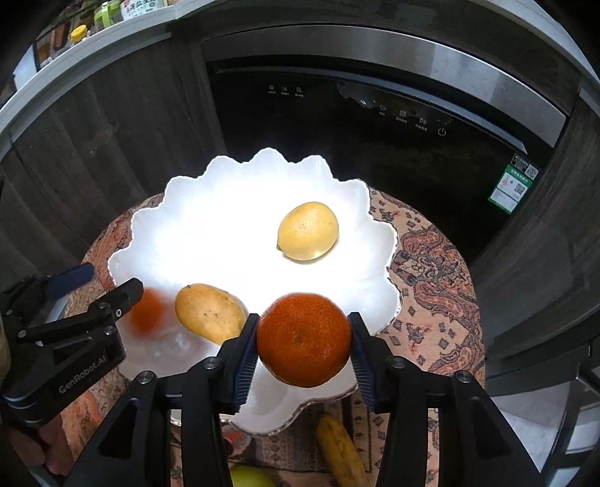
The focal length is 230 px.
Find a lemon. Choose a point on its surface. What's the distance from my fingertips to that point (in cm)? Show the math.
Where the fingertips would meet: pixel (305, 321), depth ≈ 12.9 cm
Lemon: pixel (307, 230), depth ≈ 20.9 cm
Ahead = object depth - fingertip depth = 20.9 - 12.9 = 8.0 cm
Right of the fingertips ≈ 0.3 cm
Down from the fingertips ≈ -6.2 cm
Total distance = sqrt(ahead^2 + right^2 + down^2) = sqrt(8.0^2 + 0.3^2 + (-6.2)^2) = 10.1 cm
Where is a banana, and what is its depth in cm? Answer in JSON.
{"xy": [339, 449], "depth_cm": 13.1}
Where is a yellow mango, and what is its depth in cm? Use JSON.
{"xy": [208, 312], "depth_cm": 18.4}
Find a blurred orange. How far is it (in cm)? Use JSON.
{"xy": [148, 310], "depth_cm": 18.7}
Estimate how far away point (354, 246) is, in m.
0.221
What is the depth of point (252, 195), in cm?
26.8
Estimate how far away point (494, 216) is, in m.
0.249
